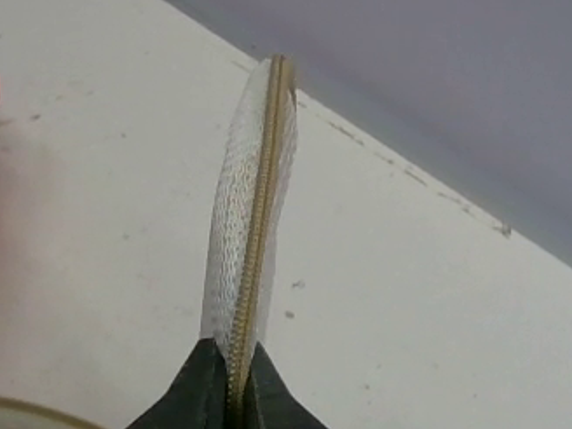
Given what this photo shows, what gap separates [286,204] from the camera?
54.4 centimetres

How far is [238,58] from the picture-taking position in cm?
64.6

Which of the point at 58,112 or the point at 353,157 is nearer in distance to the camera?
the point at 58,112

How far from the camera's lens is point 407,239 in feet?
1.81

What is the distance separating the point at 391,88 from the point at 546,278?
0.21 meters

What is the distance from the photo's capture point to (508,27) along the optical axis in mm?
549

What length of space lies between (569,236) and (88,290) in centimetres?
40.4

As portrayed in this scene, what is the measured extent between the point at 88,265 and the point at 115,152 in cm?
11.1

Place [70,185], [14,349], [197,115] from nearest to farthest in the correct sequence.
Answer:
[14,349]
[70,185]
[197,115]

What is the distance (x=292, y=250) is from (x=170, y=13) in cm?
29.0

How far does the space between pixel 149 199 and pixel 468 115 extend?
0.28 meters

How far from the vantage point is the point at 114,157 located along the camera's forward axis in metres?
0.53

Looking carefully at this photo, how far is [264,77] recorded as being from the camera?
0.17 metres

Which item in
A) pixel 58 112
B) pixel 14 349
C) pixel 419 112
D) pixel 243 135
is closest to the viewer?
pixel 243 135

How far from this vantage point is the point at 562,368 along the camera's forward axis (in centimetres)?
51.0

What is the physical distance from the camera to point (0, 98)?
1.769 feet

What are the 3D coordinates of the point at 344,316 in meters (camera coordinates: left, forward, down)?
(-0.041, 0.489, 0.073)

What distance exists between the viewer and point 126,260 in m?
0.47

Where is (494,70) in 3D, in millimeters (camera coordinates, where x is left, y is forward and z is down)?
(-167, 573, -115)

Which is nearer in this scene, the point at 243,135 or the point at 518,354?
the point at 243,135

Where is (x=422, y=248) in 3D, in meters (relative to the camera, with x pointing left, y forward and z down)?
(-0.107, 0.551, 0.027)

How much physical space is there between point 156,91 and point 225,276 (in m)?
0.48

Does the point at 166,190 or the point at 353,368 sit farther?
the point at 166,190
